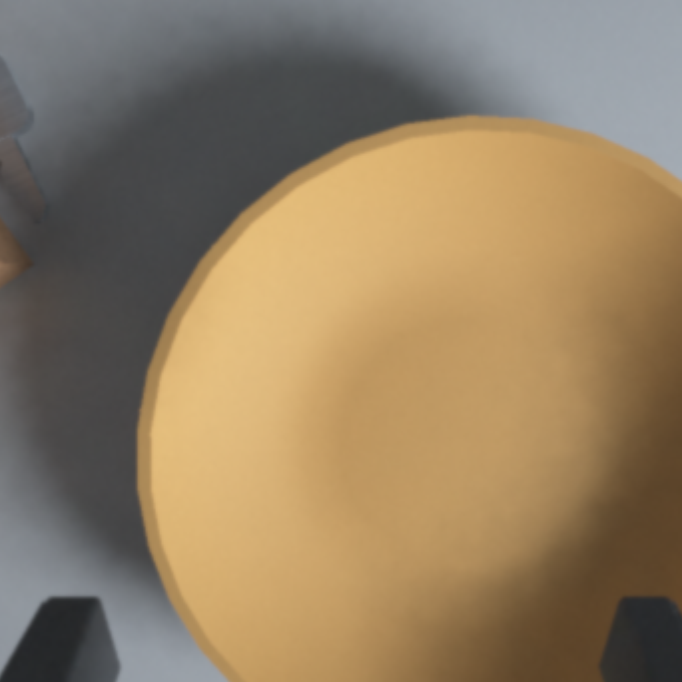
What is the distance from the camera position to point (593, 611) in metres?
0.18

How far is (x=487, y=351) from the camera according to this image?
185 mm

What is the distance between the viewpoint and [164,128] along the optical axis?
7.35 inches

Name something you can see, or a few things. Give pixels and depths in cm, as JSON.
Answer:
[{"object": "bowl", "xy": [469, 441], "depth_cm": 18.7}]

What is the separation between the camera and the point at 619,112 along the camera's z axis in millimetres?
184

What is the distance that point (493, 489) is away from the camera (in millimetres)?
188

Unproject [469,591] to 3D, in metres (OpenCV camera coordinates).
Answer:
(0.035, 0.069, 0.191)

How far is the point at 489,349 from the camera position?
0.18 metres

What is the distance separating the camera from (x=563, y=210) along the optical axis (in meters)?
0.17

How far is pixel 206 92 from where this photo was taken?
186 millimetres

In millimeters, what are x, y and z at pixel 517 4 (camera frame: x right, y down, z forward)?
(45, -84, 182)
